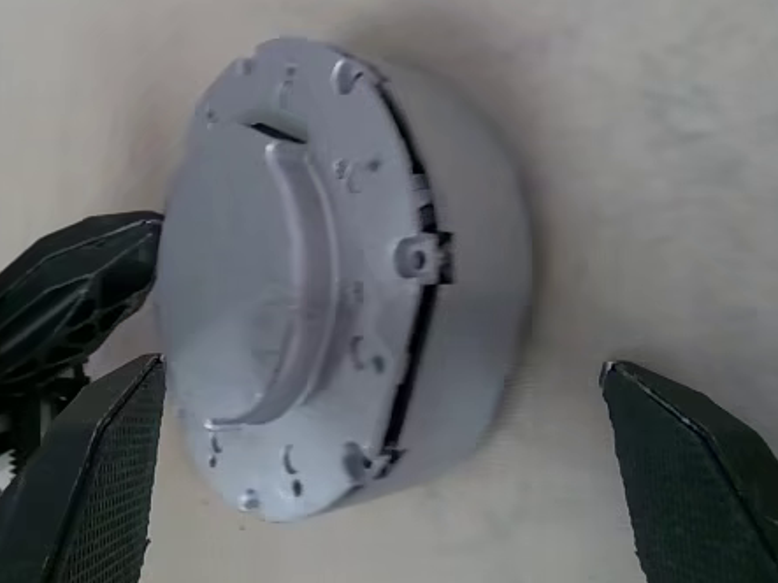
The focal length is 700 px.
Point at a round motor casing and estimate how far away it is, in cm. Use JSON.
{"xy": [345, 290], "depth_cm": 10.8}
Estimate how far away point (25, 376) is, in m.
0.188
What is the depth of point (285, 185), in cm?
11.2
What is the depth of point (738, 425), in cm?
7.6
